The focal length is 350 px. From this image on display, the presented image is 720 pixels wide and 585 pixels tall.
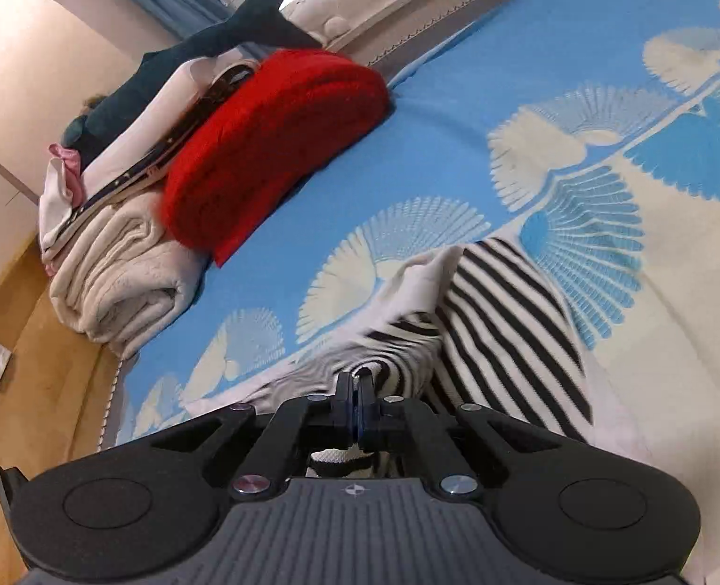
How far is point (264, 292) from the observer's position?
0.588m

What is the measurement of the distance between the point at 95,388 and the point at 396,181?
1.132 metres

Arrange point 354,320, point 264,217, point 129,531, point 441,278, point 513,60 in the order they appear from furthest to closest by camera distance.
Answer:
point 264,217, point 513,60, point 354,320, point 441,278, point 129,531

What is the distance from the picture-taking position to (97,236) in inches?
29.62

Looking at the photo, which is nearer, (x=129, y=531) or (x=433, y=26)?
(x=129, y=531)

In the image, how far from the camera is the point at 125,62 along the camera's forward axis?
0.822m

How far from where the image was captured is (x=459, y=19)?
75.8 centimetres

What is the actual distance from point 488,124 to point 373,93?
0.302m

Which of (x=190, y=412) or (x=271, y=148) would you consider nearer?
(x=190, y=412)

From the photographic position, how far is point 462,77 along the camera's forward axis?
55.4cm

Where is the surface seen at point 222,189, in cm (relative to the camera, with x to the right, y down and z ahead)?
(-29.1, -22.0, 68.7)

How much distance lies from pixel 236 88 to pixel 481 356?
0.744 meters

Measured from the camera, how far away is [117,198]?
734 millimetres

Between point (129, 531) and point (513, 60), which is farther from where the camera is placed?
point (513, 60)

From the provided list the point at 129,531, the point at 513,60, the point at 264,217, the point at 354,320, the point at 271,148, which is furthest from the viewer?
the point at 264,217

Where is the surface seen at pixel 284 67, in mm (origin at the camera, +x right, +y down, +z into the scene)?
(-157, -475, 624)

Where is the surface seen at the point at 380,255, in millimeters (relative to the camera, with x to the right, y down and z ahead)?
(26, -46, 441)

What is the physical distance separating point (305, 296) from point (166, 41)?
1.545m

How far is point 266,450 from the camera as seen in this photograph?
0.224ft

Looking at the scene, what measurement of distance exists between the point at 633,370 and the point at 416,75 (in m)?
0.753

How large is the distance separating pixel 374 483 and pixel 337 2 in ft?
4.520

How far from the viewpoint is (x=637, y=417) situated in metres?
0.165

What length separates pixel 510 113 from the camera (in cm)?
41.4
